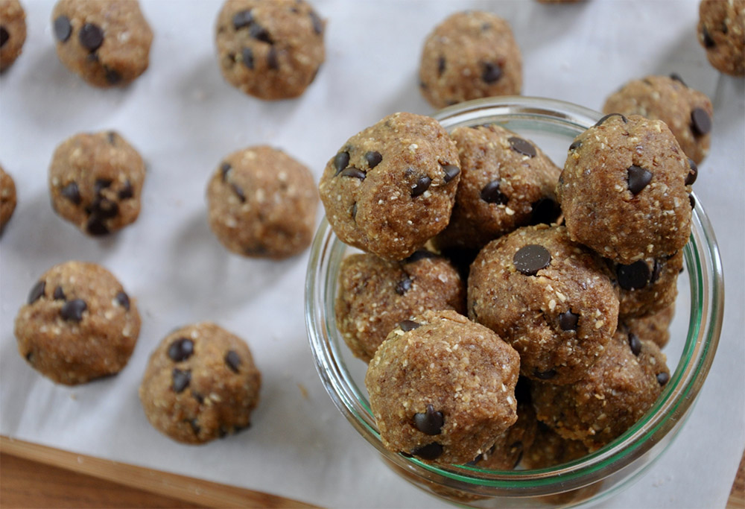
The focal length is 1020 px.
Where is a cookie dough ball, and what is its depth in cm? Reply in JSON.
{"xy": [442, 388], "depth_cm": 23.1}
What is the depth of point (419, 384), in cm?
23.2
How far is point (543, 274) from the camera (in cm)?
24.0
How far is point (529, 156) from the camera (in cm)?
26.2
